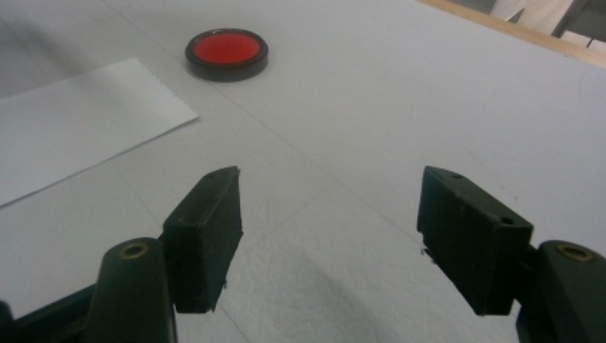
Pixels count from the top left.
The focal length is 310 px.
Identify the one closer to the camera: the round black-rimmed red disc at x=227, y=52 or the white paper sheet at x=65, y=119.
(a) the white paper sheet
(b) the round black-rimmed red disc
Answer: (a)
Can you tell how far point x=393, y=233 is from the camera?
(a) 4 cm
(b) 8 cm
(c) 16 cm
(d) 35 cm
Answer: (c)
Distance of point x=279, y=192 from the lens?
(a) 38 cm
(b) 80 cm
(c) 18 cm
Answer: (c)
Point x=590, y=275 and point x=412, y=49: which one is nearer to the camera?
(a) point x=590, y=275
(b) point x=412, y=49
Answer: (a)
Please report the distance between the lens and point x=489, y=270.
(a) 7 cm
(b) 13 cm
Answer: (a)
